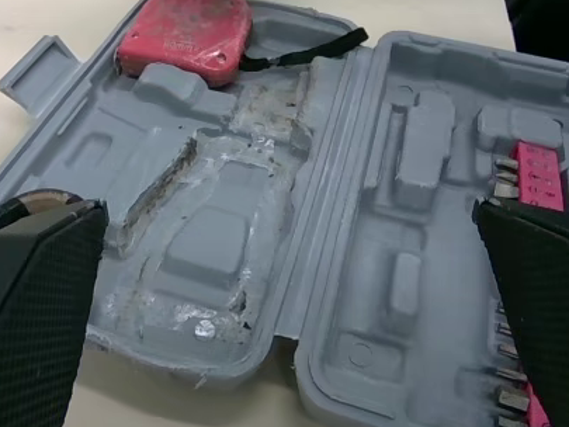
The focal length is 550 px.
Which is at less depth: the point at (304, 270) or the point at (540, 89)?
point at (304, 270)
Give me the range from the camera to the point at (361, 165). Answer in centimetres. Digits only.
22
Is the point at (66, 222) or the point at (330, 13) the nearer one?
point at (66, 222)
